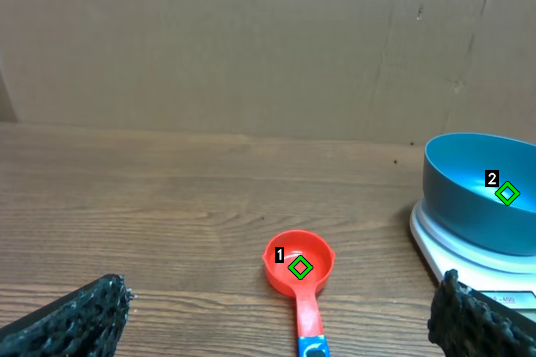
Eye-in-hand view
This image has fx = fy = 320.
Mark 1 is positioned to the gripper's right.
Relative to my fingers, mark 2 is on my right.
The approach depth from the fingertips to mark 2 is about 267 millimeters.
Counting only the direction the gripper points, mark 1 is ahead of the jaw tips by 174 millimeters.
